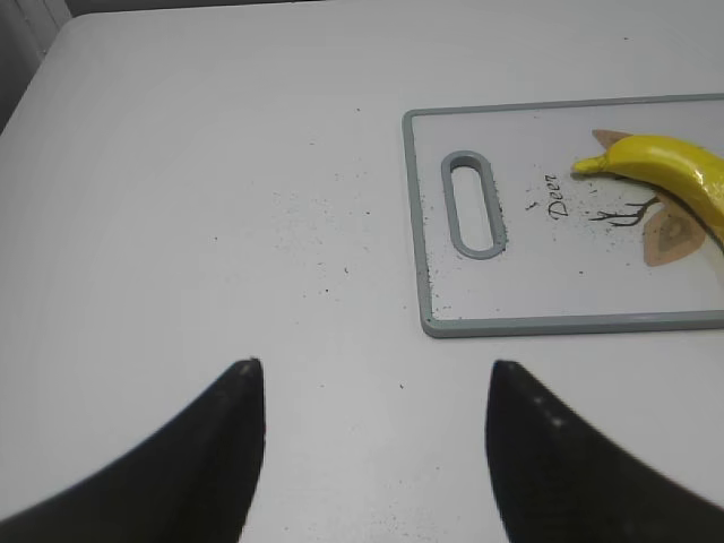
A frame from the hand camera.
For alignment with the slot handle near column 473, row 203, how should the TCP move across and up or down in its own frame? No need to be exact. right by 8 cm; down by 4 cm
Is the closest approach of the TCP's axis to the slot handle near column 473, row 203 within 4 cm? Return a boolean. false
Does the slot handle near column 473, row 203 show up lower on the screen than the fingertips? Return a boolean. false
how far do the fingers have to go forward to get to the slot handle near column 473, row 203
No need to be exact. 31 cm
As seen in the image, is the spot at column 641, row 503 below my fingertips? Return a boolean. true
